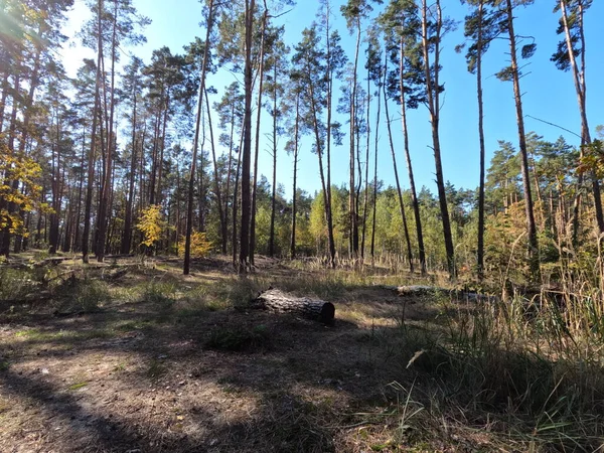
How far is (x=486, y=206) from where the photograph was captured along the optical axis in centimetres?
3997

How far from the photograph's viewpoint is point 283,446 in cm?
159

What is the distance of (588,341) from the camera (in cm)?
183

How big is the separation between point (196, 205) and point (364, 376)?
36.9m

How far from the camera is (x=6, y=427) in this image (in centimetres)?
183

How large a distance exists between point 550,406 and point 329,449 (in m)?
1.41

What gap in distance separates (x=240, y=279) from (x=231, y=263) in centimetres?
584

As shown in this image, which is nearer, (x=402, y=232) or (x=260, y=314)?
(x=260, y=314)

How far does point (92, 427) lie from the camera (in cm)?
179

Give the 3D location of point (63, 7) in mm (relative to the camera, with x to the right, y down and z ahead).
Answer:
(-10932, -10054, 12922)

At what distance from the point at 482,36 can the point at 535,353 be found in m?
13.9

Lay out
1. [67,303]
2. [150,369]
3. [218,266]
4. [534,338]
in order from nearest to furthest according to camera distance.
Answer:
[534,338] → [150,369] → [67,303] → [218,266]

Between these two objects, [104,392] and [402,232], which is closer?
[104,392]

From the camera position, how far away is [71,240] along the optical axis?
3412 centimetres

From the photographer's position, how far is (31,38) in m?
6.62

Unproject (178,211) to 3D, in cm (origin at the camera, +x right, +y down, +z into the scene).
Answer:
(-1204, -142, 2747)

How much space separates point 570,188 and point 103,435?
403 centimetres

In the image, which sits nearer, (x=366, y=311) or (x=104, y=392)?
(x=104, y=392)

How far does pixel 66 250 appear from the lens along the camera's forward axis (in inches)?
1063

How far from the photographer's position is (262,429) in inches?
68.2

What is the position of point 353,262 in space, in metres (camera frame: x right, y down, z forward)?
(1.70, 1.17, 9.22)

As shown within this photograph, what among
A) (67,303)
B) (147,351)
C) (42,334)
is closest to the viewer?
(147,351)

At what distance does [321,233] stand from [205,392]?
24665 millimetres
